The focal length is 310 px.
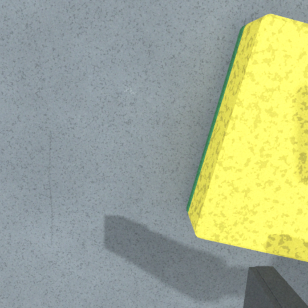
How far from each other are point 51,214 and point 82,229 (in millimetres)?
20

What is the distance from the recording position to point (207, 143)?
0.17 meters

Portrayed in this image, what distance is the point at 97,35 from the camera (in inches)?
6.26

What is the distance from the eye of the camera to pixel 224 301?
0.20m

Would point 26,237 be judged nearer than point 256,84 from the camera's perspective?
No

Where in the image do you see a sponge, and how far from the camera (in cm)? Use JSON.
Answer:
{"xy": [276, 144], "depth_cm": 14.5}

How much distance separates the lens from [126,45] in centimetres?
16.1

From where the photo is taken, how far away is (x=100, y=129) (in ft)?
0.56

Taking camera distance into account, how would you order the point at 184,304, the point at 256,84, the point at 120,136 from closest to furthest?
the point at 256,84, the point at 120,136, the point at 184,304

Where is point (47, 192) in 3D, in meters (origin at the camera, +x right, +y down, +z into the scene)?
(-0.063, 0.023, 0.178)

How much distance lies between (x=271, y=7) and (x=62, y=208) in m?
0.16

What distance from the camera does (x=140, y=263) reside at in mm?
193

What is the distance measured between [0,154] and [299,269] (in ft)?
0.64

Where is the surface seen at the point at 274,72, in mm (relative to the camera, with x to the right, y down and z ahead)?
(52, -35, 137)

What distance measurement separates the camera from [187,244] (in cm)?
19.1

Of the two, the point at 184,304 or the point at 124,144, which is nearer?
the point at 124,144

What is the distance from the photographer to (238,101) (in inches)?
5.53

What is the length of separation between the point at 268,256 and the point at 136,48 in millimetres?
147
